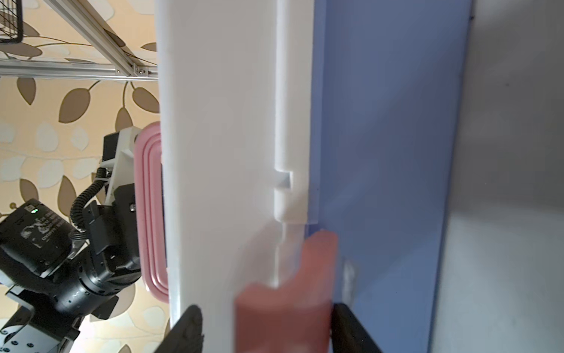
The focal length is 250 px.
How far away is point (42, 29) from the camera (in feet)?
1.683

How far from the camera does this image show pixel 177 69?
8.9 cm

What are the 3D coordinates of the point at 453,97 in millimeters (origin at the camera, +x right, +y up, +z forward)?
(71, 31, 109)

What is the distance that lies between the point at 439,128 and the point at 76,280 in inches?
12.44

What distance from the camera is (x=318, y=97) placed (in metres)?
0.090

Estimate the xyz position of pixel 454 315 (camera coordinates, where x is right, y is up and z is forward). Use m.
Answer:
(0.076, -0.058, 0.118)

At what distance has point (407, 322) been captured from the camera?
0.404ft

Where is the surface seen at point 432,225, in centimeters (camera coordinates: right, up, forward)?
(6.7, -2.0, 11.7)

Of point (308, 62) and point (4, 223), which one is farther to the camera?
point (4, 223)

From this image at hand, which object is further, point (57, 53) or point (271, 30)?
point (57, 53)

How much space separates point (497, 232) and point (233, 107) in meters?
0.107

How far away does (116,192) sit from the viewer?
210mm

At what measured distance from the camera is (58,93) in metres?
0.689

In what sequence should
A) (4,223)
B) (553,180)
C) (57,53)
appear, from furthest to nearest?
(57,53), (4,223), (553,180)

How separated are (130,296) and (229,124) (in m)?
0.835

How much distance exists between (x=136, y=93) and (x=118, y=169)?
602mm

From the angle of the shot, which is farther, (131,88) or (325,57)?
(131,88)

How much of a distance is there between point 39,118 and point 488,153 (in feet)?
3.231

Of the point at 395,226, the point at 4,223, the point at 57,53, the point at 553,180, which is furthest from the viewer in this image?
the point at 57,53

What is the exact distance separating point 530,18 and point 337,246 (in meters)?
0.096

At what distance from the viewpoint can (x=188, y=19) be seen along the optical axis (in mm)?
87

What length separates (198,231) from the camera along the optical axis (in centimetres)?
9.9

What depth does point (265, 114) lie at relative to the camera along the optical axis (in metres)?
0.092
